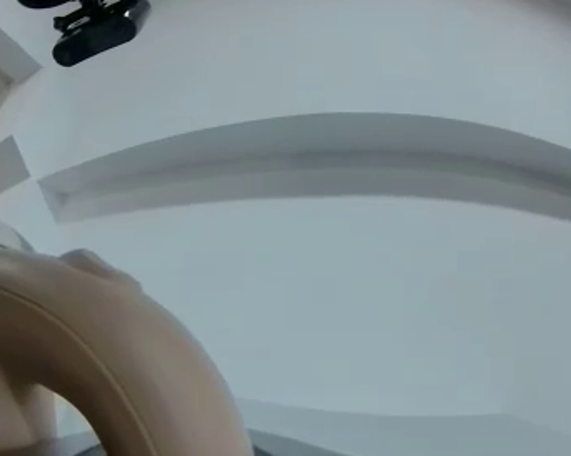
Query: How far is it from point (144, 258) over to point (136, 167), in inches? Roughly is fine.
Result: 14 in
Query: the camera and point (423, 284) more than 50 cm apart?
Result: yes
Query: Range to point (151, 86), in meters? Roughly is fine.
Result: 0.86 m
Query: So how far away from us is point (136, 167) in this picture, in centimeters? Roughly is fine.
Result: 83 cm
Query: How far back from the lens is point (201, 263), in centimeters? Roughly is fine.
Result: 73 cm
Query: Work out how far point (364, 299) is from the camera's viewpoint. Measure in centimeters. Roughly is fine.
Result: 68 cm
